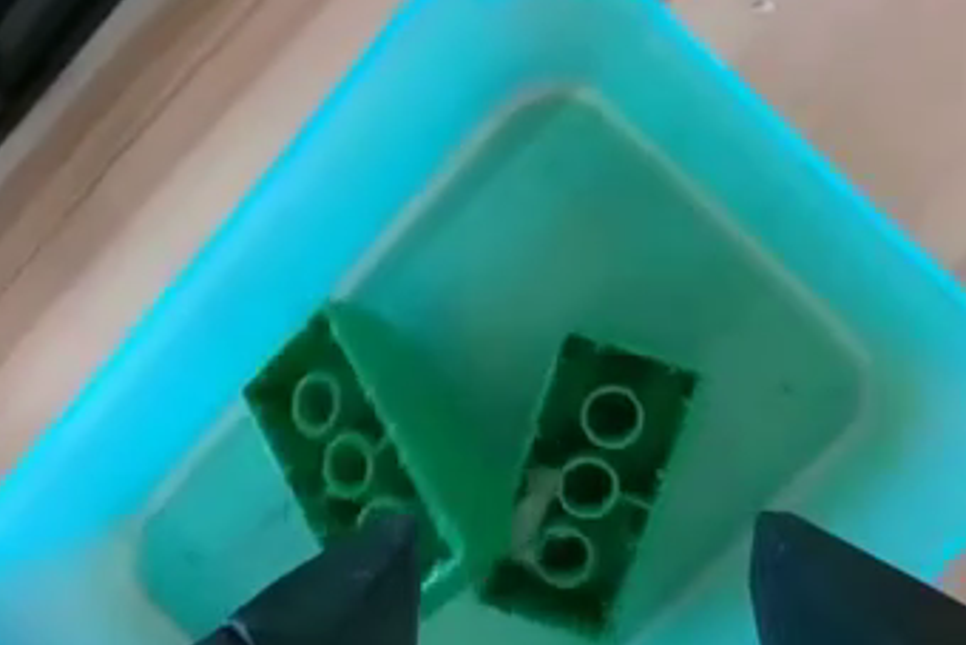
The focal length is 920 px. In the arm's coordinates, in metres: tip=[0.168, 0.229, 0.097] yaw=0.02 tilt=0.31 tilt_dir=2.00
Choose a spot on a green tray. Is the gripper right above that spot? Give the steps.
Green tray: pixel (885, 331)
Where the gripper would land: (619, 468)
Offset right in the picture ≈ 0.059 m
Offset up in the picture ≈ 0.028 m
Picture right, in the arm's axes = (cos(yaw), sin(yaw)) = (cos(0.02), sin(0.02)) = (1.000, 0.020)
Picture up, in the arm's axes = (-sin(yaw), cos(yaw)) = (-0.020, 1.000)
Move = offset right × picture right + offset up × picture up = 0.059 × (1.000, 0.020) + 0.028 × (-0.020, 1.000) = (0.058, 0.029) m
Goal = tip + move = (0.168, 0.229) + (0.058, 0.029) = (0.226, 0.258) m
Length of the move = √(0.058² + 0.029²) = 0.065 m
Lined up (within 0.02 m)? 0.065 ≥ 0.02, so no
